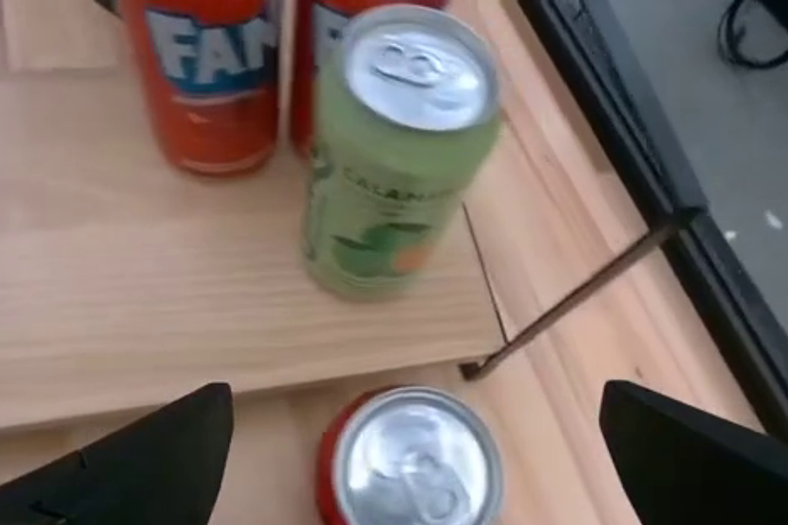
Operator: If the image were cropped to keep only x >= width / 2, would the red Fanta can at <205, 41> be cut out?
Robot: Yes.
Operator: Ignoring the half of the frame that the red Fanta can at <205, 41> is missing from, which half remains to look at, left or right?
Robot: Left.
